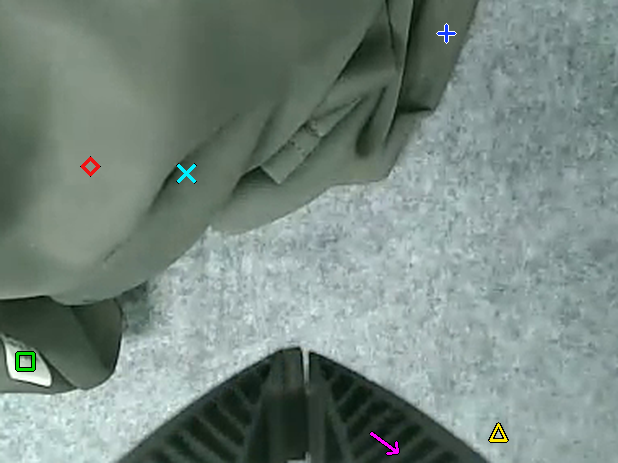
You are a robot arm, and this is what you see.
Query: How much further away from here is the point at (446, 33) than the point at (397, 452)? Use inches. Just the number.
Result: 5.2
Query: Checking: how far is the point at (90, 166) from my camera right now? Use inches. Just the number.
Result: 5.6
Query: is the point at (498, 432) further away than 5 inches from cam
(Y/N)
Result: Y
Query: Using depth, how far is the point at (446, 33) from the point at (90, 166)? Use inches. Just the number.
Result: 5.3
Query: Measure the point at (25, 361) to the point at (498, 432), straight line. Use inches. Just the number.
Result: 6.1
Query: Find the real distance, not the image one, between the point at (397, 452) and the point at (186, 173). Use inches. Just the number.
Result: 3.8
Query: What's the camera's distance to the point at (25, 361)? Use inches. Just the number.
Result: 7.7
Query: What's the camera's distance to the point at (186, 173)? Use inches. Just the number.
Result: 7.0
